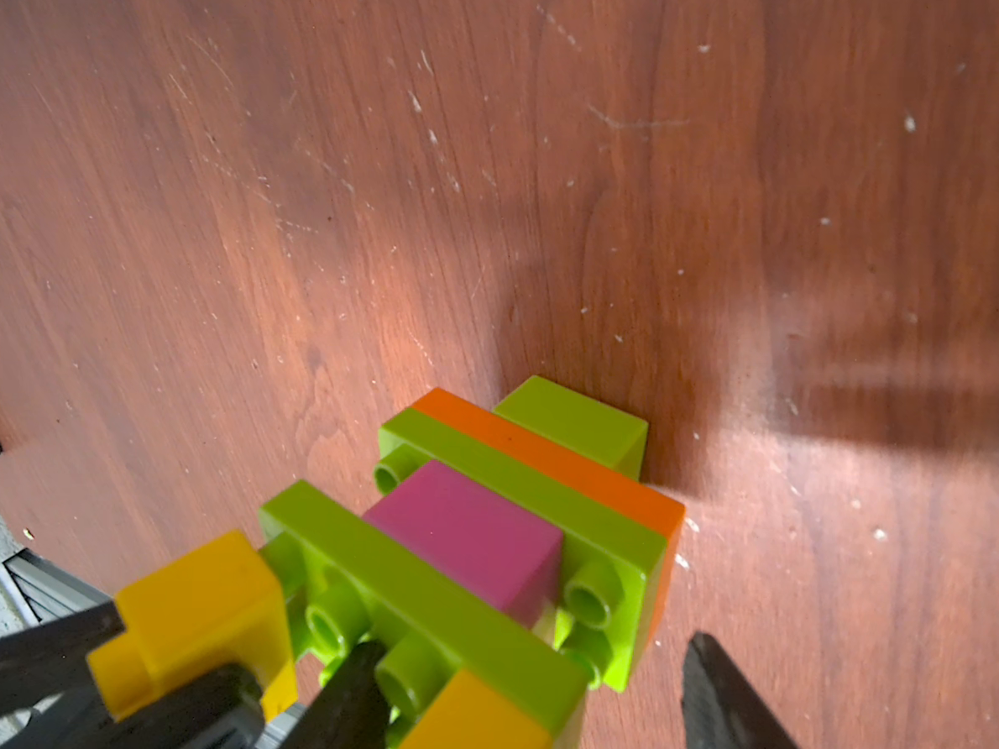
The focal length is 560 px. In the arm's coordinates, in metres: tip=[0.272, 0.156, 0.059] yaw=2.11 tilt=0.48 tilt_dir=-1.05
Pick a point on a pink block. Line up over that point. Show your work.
Pink block: at (469, 536)
Going straight down, the gripper lands at: (572, 620)
Gap right in the image: about -0.017 m
Gap up in the image: about 0.018 m
Image right, in the arm's axes = (cos(yaw), sin(yaw)) = (cos(2.11), sin(2.11)) = (-0.513, 0.858)
Image up, in the arm's axes = (-sin(yaw), cos(yaw)) = (-0.858, -0.513)
Move = gap right * image right + gap up * image up = -0.017 * (-0.513, 0.858) + 0.018 * (-0.858, -0.513) = (-0.007, -0.024) m
Goal = tip + move = (0.272, 0.156) + (-0.007, -0.024) = (0.265, 0.132) m
Length of the move = sqrt((-0.007)^2 + (-0.024)^2) = 0.025 m
Already lined up (within 0.02 m)? 0.025 >= 0.02, so no
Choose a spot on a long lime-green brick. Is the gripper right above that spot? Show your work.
Long lime-green brick: at (520, 484)
Going straight down, the gripper lands at: (572, 620)
Gap right in the image: about -0.014 m
Gap up in the image: about 0.019 m
Image right, in the arm's axes = (cos(yaw), sin(yaw)) = (cos(2.11), sin(2.11)) = (-0.513, 0.858)
Image up, in the arm's axes = (-sin(yaw), cos(yaw)) = (-0.858, -0.513)
Move = gap right * image right + gap up * image up = -0.014 * (-0.513, 0.858) + 0.019 * (-0.858, -0.513) = (-0.009, -0.022) m
Goal = tip + move = (0.272, 0.156) + (-0.009, -0.022) = (0.263, 0.134) m
Length of the move = sqrt((-0.009)^2 + (-0.022)^2) = 0.024 m
Lined up (within 0.02 m)? 0.024 >= 0.02, so no
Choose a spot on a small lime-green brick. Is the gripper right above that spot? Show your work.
Small lime-green brick: at (575, 419)
Going straight down, the gripper lands at: (572, 620)
Gap right in the image: about -0.015 m
Gap up in the image: about 0.017 m
Image right, in the arm's axes = (cos(yaw), sin(yaw)) = (cos(2.11), sin(2.11)) = (-0.513, 0.858)
Image up, in the arm's axes = (-sin(yaw), cos(yaw)) = (-0.858, -0.513)
Move = gap right * image right + gap up * image up = -0.015 * (-0.513, 0.858) + 0.017 * (-0.858, -0.513) = (-0.007, -0.022) m
Goal = tip + move = (0.272, 0.156) + (-0.007, -0.022) = (0.265, 0.134) m
Length of the move = sqrt((-0.007)^2 + (-0.022)^2) = 0.023 m
Lined up (within 0.02 m)? 0.023 >= 0.02, so no
